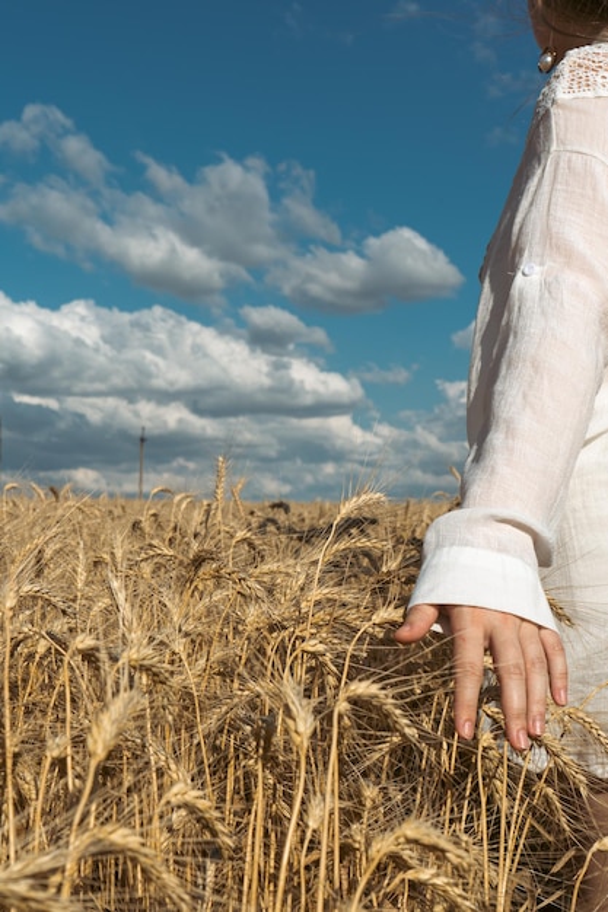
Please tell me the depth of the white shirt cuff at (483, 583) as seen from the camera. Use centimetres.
about 112.8 centimetres
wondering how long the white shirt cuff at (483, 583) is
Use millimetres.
about 100 millimetres
